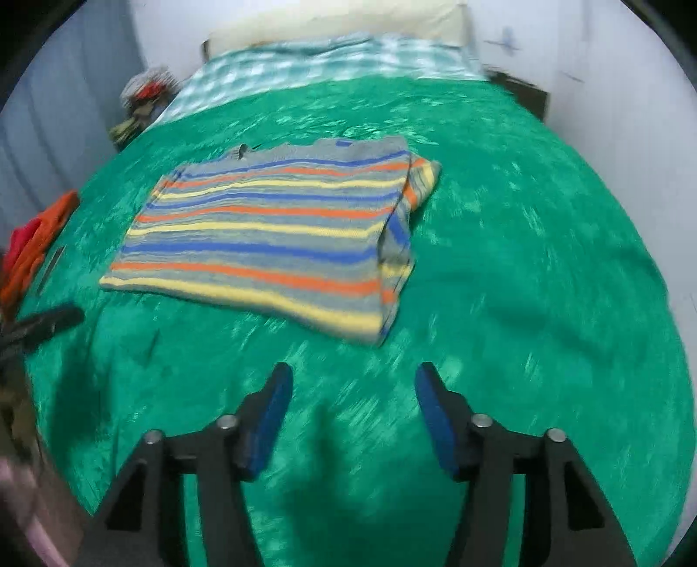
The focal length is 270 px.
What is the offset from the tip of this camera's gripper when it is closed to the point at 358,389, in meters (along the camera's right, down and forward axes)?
(0.002, 0.019, 0.025)

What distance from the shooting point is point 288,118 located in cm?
46.5

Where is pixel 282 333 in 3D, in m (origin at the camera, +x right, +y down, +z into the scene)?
(-0.050, 0.026, 0.182)

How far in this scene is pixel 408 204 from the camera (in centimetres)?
23.0

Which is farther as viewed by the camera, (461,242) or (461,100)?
(461,100)

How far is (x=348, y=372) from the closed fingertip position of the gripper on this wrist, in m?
0.034

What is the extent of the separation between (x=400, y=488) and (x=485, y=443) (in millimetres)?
85

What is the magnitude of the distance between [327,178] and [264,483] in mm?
292

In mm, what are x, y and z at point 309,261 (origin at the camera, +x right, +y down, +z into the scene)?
(-35, -29, 213)

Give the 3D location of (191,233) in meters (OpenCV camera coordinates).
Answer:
(-0.185, -0.072, 0.259)

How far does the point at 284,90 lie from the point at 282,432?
3.449 ft

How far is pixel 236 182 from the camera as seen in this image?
31.0 centimetres

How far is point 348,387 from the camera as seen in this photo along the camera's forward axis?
6.13 inches

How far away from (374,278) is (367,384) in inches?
3.06

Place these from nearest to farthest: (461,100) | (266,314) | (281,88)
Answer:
1. (266,314)
2. (461,100)
3. (281,88)

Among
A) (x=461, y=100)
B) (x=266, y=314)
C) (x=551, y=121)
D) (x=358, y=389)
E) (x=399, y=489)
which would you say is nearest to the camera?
(x=399, y=489)

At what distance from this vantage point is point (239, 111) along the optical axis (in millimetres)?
615

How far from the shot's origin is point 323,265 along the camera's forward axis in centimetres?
21.0

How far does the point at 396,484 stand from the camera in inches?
4.72

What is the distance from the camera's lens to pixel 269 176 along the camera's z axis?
0.299m

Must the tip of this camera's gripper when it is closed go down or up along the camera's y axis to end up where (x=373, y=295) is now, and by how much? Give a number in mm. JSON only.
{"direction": "up", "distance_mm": 38}

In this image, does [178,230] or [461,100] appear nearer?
[178,230]

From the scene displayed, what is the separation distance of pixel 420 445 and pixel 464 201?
22.2 cm

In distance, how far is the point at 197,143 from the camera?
48.4 cm

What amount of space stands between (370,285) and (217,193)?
0.257 m

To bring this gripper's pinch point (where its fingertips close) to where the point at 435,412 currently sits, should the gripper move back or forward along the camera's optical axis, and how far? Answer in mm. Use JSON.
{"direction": "back", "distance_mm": 43}

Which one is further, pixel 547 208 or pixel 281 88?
pixel 281 88
